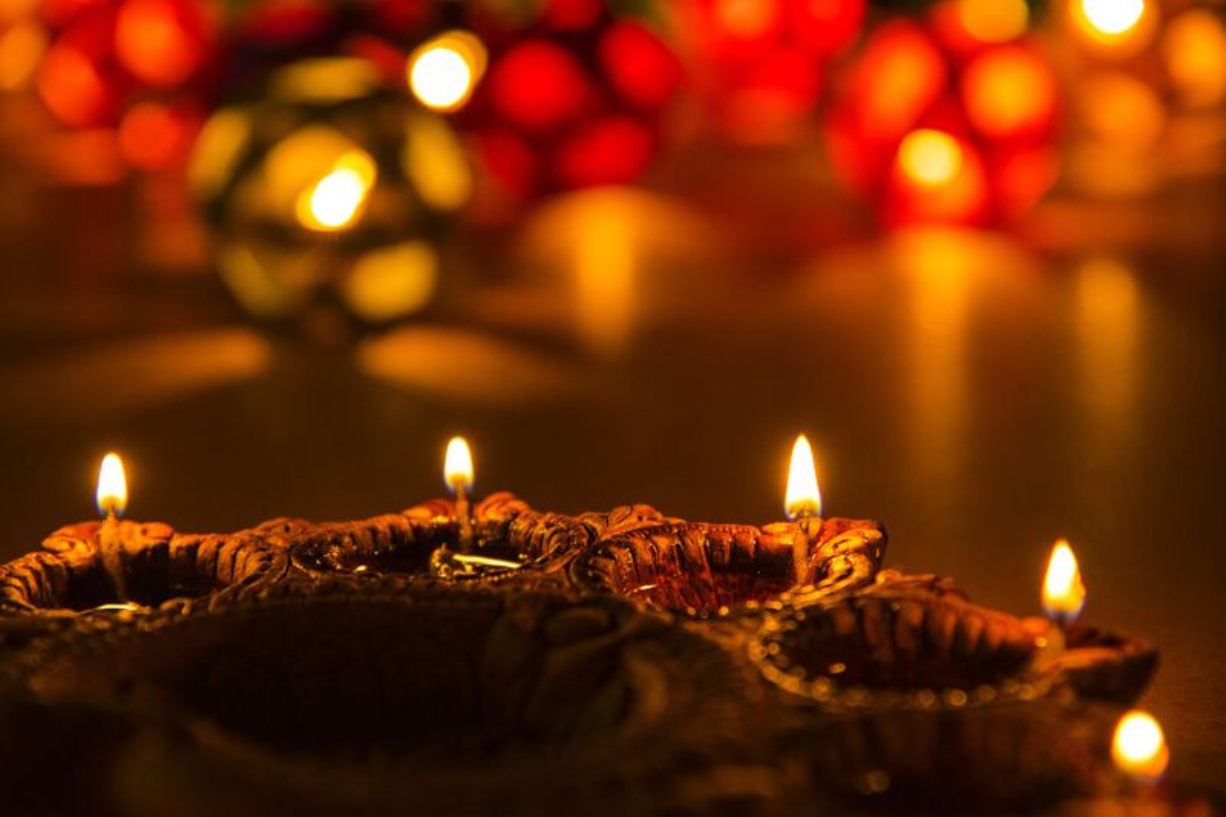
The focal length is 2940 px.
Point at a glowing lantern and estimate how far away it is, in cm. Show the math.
Pixel: (330, 196)
Opposite edges: (268, 77), (391, 319)
Span in the image = √((391 − 268)² + (319 − 77)²) = 271 px
True span ≈ 9.2 cm
Distance = focal length × true span ÷ span in the image = 2940 × 9.2 ÷ 271 = 99.8 cm
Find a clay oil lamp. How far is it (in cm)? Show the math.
Pixel: (737, 558)
Opposite edges: (575, 580), (885, 537)
Span in the image = √((885 − 575)² + (580 − 537)²) = 313 px
True span ≈ 7.0 cm
Distance = focal length × true span ÷ span in the image = 2940 × 7.0 ÷ 313 = 65.8 cm
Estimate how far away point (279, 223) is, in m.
0.989
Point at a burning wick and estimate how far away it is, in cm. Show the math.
Pixel: (802, 505)
Opposite edges: (802, 434), (802, 583)
Span in the image = 583 − 434 = 149 px
True span ≈ 3.4 cm
Distance = focal length × true span ÷ span in the image = 2940 × 3.4 ÷ 149 = 67.1 cm
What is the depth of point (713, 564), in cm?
66.5
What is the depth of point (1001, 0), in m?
1.109
